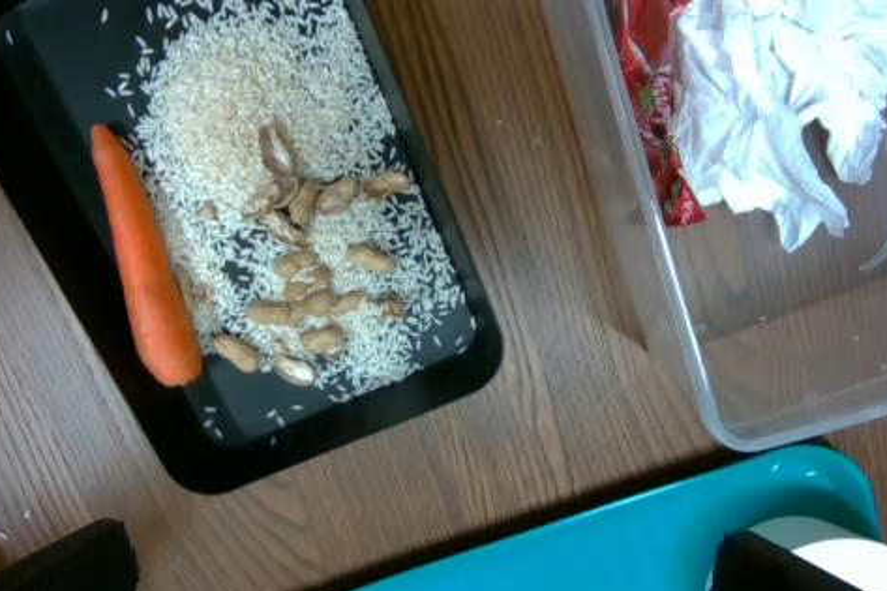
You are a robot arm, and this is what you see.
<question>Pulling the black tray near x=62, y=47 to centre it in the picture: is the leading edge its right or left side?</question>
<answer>right</answer>
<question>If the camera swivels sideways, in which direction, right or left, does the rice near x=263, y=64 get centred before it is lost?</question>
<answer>left</answer>
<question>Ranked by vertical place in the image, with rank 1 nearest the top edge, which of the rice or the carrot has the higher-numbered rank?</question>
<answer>the carrot</answer>
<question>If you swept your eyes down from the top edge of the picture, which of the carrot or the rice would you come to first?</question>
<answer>the rice</answer>
